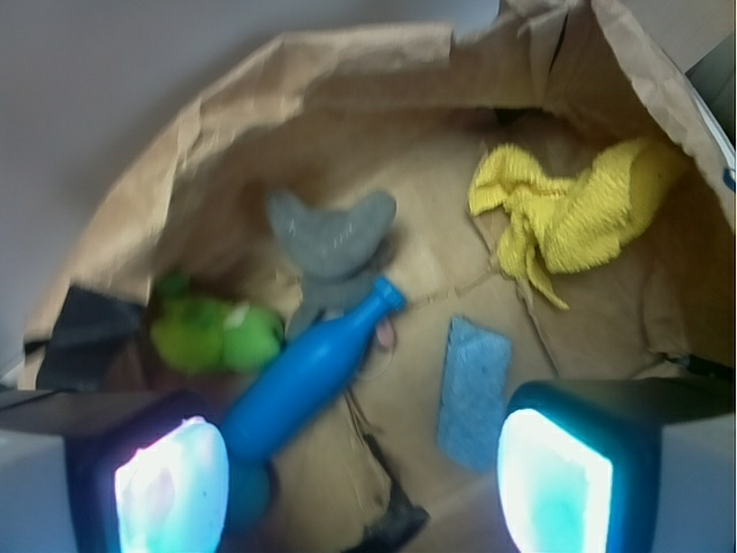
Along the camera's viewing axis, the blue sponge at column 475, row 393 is 178 millimeters out.
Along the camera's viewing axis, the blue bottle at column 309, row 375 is 174 millimeters out.
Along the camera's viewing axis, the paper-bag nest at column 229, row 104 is 128 millimeters out.
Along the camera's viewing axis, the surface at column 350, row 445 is 195 millimeters out.
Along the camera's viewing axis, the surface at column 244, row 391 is 200 millimeters out.
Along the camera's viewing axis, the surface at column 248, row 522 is 181 millimeters out.
